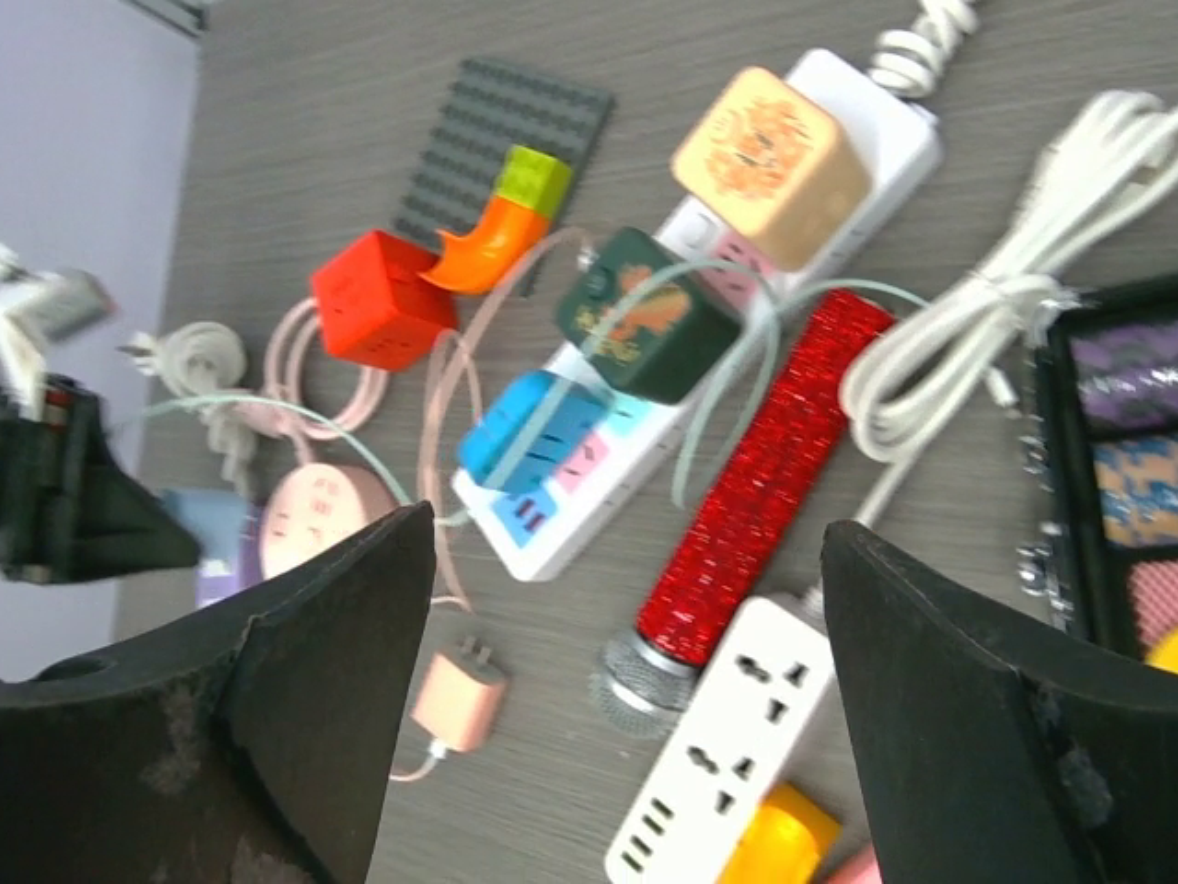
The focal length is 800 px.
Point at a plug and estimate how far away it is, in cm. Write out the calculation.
Position in the image: (466, 682)
Edges: (440, 745), (481, 644)
Apparent size = sqrt((481 - 440)**2 + (745 - 644)**2) = 109 px
True size ~ 5.9 cm
Distance = focal length * true size / apparent size = 800 * 5.9 / 109 = 43.3 cm
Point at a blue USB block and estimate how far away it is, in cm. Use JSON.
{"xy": [580, 413], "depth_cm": 39.4}
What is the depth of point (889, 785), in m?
0.11
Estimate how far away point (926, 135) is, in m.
0.35
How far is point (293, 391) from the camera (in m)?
0.56
